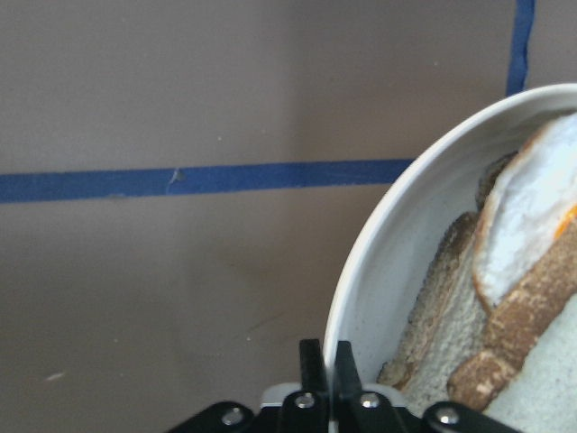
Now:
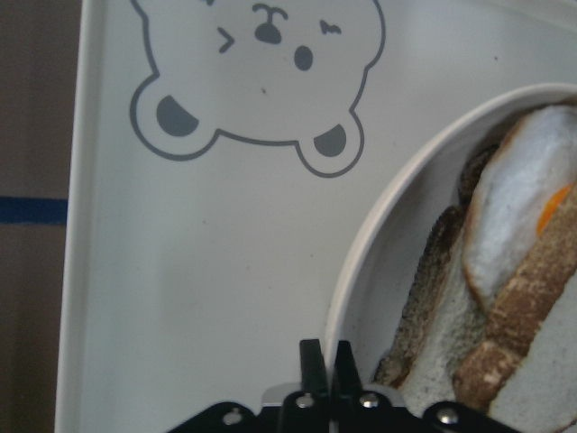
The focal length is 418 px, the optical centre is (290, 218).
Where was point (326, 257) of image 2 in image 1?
out of view
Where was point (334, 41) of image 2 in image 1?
out of view
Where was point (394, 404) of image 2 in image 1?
on the gripper
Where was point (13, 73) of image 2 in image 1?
out of view
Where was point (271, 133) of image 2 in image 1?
out of view
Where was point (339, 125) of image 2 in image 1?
out of view
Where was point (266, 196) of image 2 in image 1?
out of view
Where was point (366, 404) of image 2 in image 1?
on the gripper
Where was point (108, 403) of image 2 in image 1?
out of view
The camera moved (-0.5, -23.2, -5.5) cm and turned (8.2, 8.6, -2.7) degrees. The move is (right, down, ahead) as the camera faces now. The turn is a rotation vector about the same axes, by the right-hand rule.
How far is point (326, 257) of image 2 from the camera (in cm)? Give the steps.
In image 1: out of view, so can't triangulate
Estimated depth ~ 20.5 cm
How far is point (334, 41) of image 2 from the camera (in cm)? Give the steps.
In image 1: out of view, so can't triangulate
Estimated depth ~ 19.3 cm
